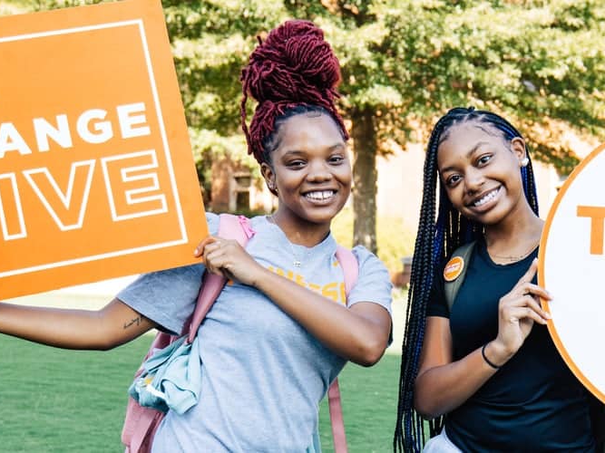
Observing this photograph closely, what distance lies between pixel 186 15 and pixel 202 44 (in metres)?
0.80

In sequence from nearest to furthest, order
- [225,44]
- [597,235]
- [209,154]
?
[597,235]
[225,44]
[209,154]

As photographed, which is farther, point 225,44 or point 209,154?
point 209,154

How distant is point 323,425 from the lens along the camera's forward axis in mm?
5993

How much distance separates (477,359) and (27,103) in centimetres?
99

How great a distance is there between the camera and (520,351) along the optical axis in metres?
2.03

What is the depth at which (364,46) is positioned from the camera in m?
14.4

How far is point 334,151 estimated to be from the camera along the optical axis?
6.74 ft

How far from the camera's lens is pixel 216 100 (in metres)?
16.7

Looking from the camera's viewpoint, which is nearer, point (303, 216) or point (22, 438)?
point (303, 216)

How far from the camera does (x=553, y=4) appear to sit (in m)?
14.9

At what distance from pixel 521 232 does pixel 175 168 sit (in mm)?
690

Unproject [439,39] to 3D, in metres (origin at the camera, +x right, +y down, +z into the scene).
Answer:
(1.84, -2.52, 14.20)

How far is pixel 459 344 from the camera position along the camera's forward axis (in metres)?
2.07

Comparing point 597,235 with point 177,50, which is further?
point 177,50

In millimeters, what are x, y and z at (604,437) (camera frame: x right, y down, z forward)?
(602, 423, 2070)

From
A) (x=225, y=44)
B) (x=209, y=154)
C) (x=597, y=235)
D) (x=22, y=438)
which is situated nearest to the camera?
(x=597, y=235)

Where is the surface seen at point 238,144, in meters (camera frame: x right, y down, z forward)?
(-0.96, -1.25, 16.46)

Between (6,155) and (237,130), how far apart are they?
679 inches

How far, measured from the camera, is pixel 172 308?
6.85ft

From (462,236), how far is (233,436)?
24.9 inches

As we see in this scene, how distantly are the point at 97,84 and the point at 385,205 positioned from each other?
77.2ft

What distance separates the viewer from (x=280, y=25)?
7.02 feet
